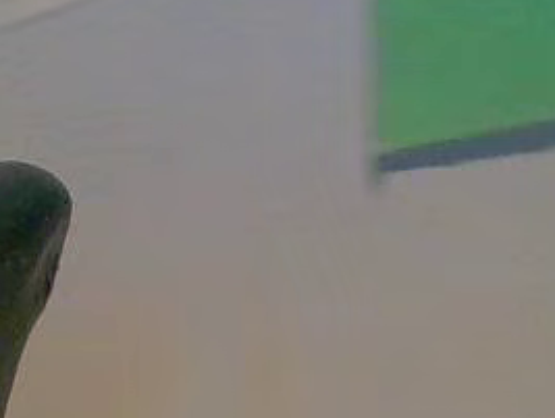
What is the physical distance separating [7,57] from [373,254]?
0.602 ft

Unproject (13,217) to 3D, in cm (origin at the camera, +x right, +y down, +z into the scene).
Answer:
(-2.7, 0.1, 8.6)

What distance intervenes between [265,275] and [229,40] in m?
0.118

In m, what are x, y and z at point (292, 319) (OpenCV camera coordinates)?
(0.007, 0.051, 0.402)

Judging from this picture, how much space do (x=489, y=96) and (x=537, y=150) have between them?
0.133 ft

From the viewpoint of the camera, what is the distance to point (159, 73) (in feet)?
1.016

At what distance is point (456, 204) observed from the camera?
38.0 centimetres

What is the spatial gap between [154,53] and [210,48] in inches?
0.81

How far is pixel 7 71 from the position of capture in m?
0.296

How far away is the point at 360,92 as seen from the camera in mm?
333

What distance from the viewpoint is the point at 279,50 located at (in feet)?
1.032

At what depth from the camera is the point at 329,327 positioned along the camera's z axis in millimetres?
411

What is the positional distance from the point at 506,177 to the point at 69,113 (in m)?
0.190

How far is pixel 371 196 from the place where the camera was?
1.204 ft

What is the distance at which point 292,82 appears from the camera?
324 mm

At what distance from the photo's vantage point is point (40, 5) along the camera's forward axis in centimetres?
28.4

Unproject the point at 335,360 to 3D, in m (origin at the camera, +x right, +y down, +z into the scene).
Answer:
(0.028, 0.075, 0.428)

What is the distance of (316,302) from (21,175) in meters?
0.313
